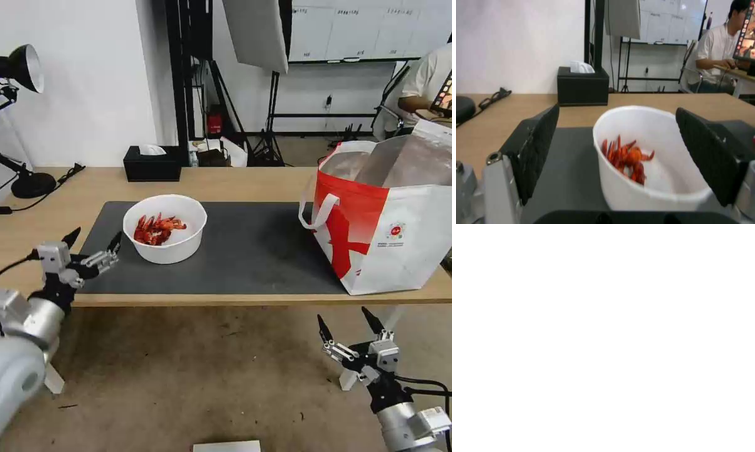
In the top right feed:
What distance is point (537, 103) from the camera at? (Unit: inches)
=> Estimated at 24.5 inches.
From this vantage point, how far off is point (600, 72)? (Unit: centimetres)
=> Maybe 66.4 centimetres.
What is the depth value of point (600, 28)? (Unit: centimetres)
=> Roughly 78.1 centimetres.
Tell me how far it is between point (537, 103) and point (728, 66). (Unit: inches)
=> My estimate is 74.4 inches.
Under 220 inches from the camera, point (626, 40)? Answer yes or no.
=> yes
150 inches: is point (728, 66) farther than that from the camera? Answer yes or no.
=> no
